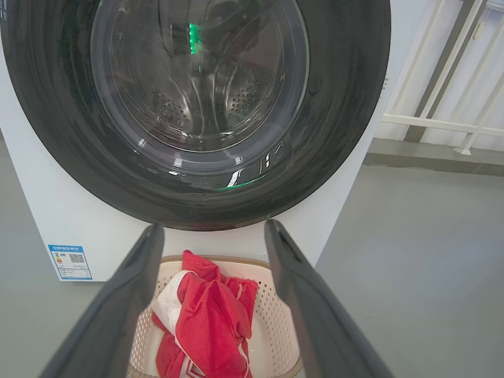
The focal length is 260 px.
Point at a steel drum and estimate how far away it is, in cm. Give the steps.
Pixel: (200, 105)
Edges: (94, 76), (305, 76)
Span in the image = 305 - 94 = 211 px
Physical span ≈ 28.5 cm
Distance = focal length · physical span / span in the image = 260 · 28.5 / 211 = 35.1 cm
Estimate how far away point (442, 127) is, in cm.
133.6
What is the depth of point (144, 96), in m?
0.372
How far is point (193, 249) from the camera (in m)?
0.512
